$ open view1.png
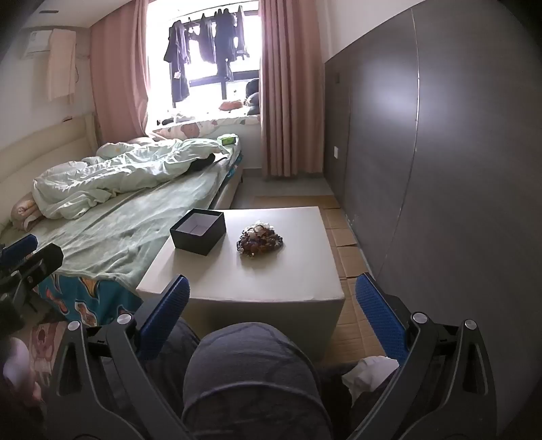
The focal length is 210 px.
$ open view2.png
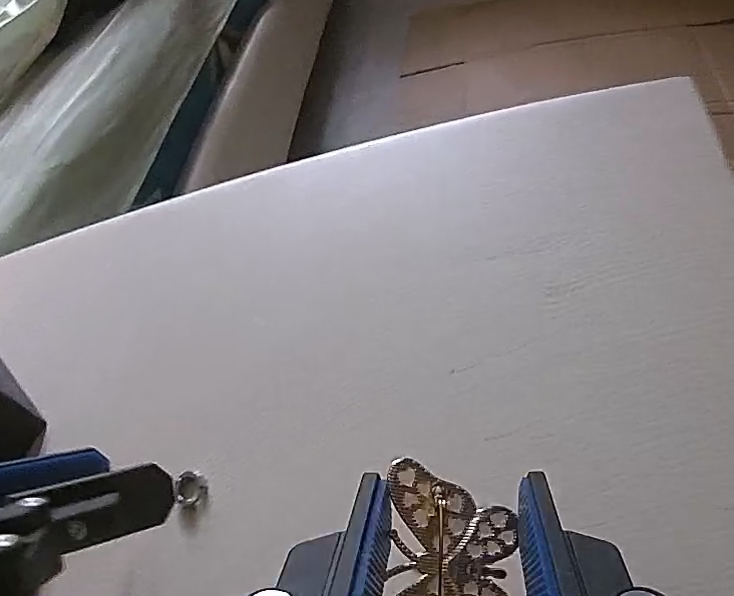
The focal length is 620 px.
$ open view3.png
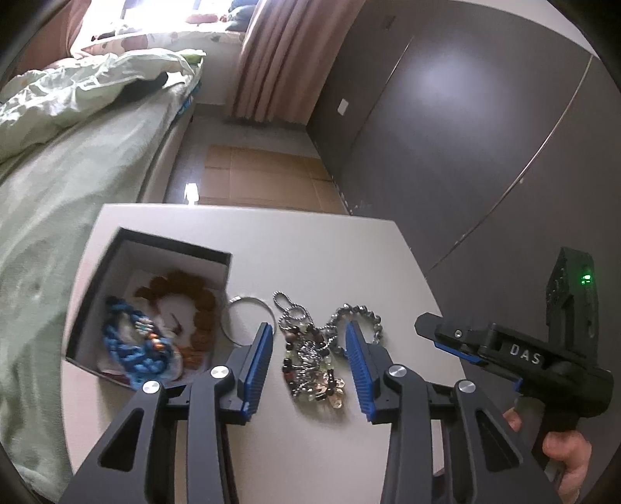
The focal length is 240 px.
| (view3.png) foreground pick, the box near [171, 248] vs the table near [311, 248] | The box |
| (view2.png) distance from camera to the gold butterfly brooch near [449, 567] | 110 millimeters |
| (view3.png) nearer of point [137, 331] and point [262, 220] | Point [137, 331] |
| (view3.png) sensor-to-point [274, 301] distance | 230 millimeters |
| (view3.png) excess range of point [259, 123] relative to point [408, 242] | 657 millimeters |
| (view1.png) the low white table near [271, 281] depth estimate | 406 millimeters |
